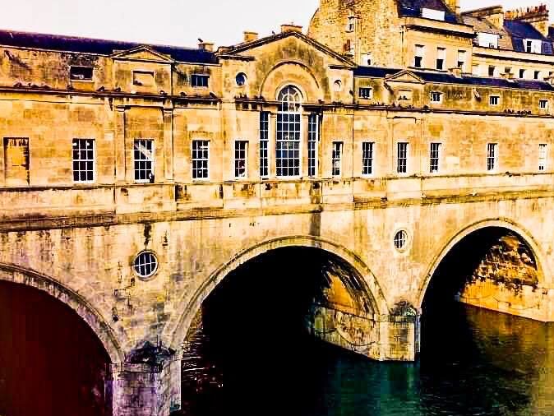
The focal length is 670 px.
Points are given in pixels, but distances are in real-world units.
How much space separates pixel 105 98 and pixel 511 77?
24.1 metres

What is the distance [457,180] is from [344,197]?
606 cm

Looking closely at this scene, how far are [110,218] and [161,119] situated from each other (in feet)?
11.0

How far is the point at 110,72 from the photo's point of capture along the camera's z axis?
19.6 m

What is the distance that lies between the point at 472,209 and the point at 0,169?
18576 millimetres

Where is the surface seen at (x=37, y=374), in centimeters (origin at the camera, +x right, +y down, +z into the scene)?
(-869, 606, 2540)

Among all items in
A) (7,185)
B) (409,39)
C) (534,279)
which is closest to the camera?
(7,185)

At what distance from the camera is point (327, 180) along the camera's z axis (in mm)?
24199

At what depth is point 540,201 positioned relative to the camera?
1210 inches

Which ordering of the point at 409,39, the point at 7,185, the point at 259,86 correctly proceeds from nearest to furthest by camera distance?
the point at 7,185 < the point at 259,86 < the point at 409,39

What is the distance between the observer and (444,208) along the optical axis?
27403mm

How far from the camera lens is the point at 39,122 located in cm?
1867

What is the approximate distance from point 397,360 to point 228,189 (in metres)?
9.94

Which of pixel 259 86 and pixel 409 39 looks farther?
pixel 409 39

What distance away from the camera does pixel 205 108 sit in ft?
70.5

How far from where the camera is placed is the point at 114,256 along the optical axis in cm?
1986

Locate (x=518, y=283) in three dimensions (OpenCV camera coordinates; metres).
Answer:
(11.94, 3.73, 32.66)

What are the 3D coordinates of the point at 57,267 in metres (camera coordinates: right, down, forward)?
(-5.94, 1.62, 18.90)

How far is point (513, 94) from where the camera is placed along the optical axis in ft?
96.8

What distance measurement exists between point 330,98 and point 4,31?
10796 millimetres

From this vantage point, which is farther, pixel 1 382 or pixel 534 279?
pixel 534 279

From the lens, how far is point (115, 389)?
20.1 m

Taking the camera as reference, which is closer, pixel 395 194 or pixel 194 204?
pixel 194 204
